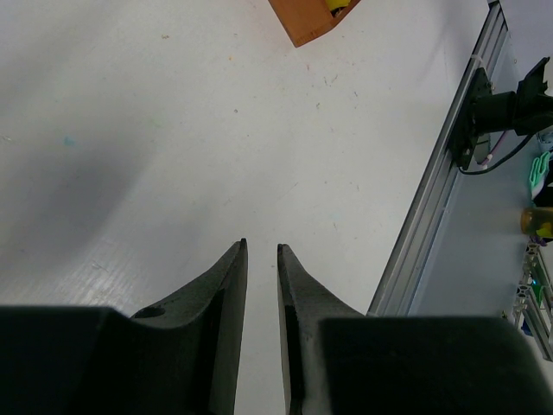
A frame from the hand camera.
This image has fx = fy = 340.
Give an estimate of the distance between point 492,278 and point 471,46. I need it in inches. Round it. Leave out the unit.
18
Give the 3D distance separating point 26,163 and point 423,46. I need it in inches. Round it. Leave out the unit.
20
How far is point 471,46 from where the picture was taken (inches)? Round it. Leave out the unit.
24
How much more depth does point 492,278 have than point 85,249 (inches)? Round it. Leave out the unit.
19
What is the distance between point 85,249 and point 87,97, measured point to point (inches)? Round it. Leave out the unit.
4
Which of these two is further from the camera: point 423,46, point 26,163?
point 423,46
farther from camera: point 351,93 or point 87,97?
point 351,93
